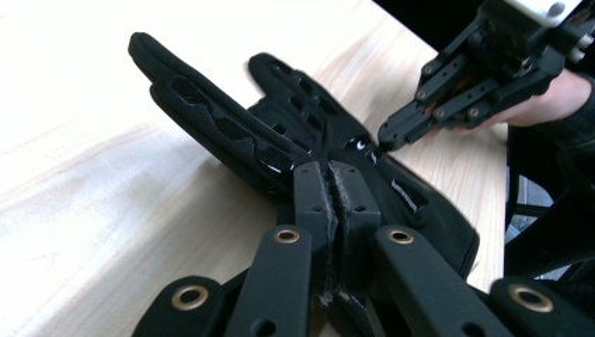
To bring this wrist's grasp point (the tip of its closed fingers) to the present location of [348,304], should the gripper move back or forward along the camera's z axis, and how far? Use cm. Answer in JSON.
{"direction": "forward", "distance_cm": 3.4}

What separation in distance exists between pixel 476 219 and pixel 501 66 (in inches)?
4.99

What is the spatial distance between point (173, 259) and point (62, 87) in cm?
11.6

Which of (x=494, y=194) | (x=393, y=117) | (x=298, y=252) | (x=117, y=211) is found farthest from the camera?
(x=494, y=194)

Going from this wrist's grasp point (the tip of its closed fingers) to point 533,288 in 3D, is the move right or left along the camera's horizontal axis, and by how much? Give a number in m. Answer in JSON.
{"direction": "right", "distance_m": 0.035}

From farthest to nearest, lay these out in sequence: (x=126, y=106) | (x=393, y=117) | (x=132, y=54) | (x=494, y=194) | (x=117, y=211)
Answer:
1. (x=494, y=194)
2. (x=393, y=117)
3. (x=126, y=106)
4. (x=117, y=211)
5. (x=132, y=54)

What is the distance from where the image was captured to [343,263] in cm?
8.1

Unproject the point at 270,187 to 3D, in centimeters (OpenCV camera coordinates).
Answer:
(-1.2, 0.8, 13.0)

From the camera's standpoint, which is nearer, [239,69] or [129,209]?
[129,209]

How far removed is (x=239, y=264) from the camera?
159 mm

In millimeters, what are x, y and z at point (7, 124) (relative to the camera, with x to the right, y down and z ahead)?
(-141, -22, 147)

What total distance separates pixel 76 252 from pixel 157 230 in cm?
3.4

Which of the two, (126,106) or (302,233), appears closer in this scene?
(302,233)

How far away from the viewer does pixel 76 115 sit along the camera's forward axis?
0.164m

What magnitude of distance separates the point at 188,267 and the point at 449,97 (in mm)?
230

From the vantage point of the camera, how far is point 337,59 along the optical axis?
30.7cm

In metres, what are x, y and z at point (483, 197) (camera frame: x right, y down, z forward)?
(0.176, 0.027, 0.286)

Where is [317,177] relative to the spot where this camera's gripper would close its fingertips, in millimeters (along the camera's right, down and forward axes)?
(-3, -5, -17)

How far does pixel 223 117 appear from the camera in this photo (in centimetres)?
11.7

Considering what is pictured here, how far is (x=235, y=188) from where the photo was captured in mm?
181

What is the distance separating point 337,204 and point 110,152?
13.5cm

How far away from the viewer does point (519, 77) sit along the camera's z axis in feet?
0.692

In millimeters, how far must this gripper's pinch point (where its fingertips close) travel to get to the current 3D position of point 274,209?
77

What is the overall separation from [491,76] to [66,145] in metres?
0.275

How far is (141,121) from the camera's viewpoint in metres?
0.178

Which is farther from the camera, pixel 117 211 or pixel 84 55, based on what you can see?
pixel 84 55

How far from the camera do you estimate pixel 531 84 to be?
20.6 cm
